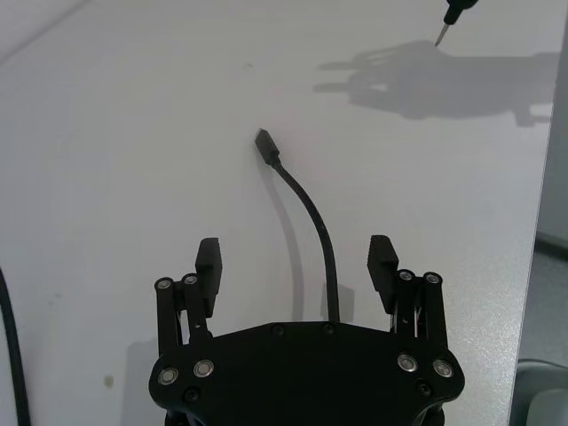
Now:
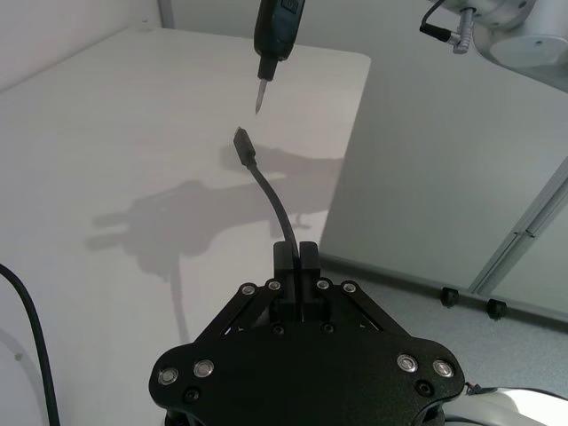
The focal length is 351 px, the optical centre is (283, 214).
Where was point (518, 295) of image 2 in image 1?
out of view
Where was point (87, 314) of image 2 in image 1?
hidden
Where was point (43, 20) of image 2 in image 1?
out of view
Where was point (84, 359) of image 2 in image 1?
hidden
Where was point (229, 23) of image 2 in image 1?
out of view
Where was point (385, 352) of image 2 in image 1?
on the gripper
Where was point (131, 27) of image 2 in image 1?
out of view
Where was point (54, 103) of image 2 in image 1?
[135, 13]
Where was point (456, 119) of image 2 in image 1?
out of view
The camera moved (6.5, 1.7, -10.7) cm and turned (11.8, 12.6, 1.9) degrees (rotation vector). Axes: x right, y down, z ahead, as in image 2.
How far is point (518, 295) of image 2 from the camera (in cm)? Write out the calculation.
In image 1: out of view, so can't triangulate
Depth ≈ 95.1 cm
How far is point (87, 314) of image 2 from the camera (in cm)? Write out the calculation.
In image 1: hidden, so can't triangulate
Depth ≈ 25.3 cm
